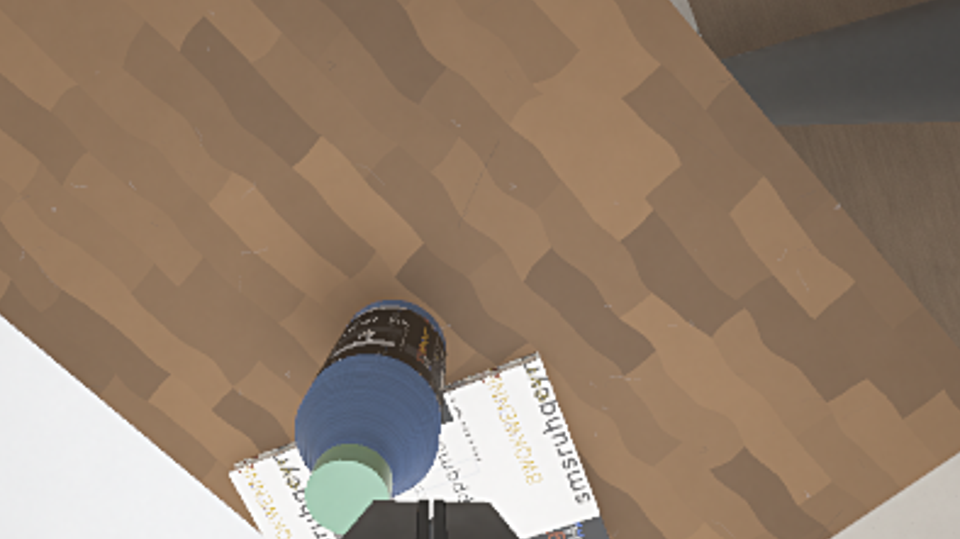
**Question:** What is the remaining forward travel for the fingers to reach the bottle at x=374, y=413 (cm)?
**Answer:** ~11.9 cm

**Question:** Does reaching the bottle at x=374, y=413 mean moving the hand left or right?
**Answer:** left

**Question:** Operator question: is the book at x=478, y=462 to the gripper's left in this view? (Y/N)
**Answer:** N

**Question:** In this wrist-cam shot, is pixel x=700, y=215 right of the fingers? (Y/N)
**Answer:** Y

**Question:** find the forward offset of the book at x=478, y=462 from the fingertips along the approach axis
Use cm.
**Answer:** ~24.2 cm

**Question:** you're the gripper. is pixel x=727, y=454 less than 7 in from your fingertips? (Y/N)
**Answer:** N

